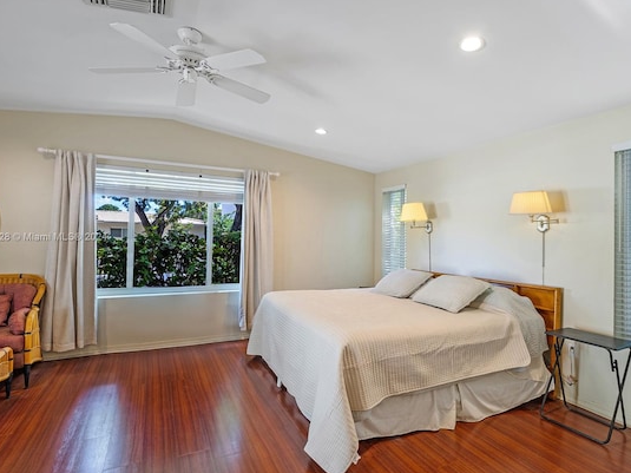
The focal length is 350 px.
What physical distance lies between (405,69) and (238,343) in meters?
3.67

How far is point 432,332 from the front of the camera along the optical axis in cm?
244

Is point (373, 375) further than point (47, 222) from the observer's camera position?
No

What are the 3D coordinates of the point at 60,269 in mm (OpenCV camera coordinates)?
(-2687, 352, 3864)

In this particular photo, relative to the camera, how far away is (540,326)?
2811mm

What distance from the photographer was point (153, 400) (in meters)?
2.97

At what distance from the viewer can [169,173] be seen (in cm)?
444

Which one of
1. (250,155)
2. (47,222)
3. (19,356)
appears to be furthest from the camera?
(250,155)

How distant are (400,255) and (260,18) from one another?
3.59 m

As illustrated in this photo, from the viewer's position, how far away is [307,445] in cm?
215

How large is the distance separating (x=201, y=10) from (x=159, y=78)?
1246 mm

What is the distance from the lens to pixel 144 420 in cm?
265

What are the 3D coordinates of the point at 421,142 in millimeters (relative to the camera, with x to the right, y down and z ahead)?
(1194, -1053, 3857)

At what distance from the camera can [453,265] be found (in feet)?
13.1

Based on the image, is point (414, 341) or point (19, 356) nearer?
point (414, 341)

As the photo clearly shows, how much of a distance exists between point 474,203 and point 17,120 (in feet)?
16.2

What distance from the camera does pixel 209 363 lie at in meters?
3.81

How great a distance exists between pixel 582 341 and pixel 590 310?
42 cm

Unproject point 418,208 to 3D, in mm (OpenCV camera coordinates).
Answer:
(1248, -340, 4170)

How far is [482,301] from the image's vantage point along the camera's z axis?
3.01 metres

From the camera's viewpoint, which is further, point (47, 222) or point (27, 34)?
point (47, 222)

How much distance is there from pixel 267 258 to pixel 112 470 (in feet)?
9.27

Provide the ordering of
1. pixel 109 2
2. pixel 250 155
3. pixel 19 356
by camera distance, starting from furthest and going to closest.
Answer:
pixel 250 155
pixel 19 356
pixel 109 2
